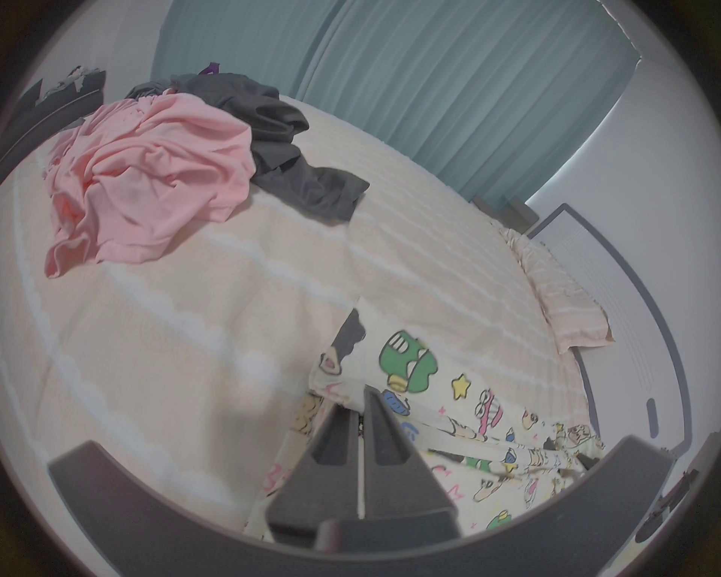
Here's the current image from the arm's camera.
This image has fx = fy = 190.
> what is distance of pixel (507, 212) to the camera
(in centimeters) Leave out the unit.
121.4
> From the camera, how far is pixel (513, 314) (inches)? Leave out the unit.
13.5
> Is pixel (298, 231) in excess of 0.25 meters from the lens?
No.
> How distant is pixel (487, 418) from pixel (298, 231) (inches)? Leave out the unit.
10.0
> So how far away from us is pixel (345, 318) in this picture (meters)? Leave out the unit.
0.152
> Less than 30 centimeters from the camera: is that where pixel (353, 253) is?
Yes.
